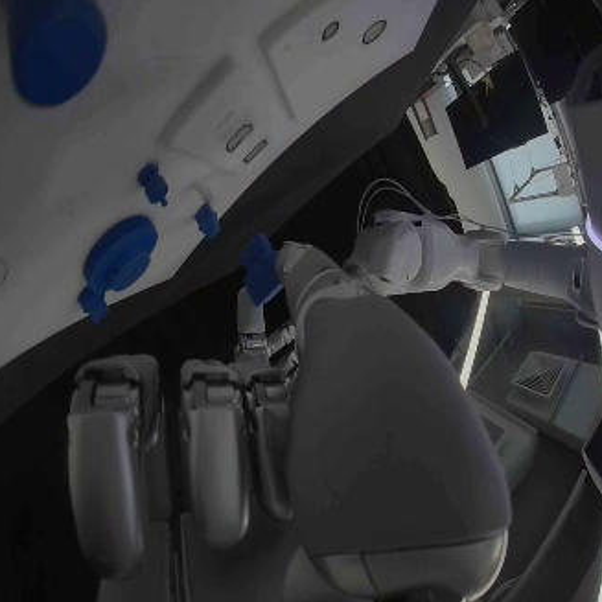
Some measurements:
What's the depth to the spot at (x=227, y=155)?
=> approximately 17.5 centimetres
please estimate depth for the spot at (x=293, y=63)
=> approximately 13.2 centimetres
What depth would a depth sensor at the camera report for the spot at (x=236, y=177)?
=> approximately 24.0 centimetres
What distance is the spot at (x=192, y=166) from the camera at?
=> approximately 16.4 centimetres
